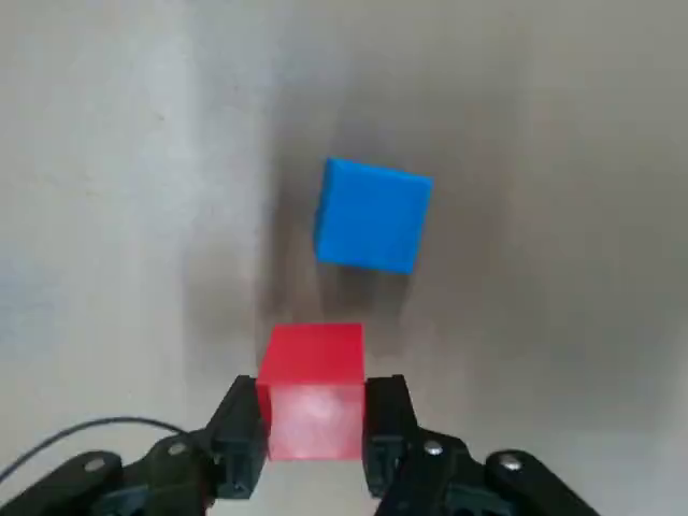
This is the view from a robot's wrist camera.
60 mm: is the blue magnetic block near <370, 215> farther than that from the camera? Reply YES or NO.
YES
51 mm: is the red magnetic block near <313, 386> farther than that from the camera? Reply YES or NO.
YES
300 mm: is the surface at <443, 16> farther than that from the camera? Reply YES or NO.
NO
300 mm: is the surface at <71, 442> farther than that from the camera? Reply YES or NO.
NO
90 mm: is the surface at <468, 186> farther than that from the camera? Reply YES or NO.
YES
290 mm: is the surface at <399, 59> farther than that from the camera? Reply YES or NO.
NO
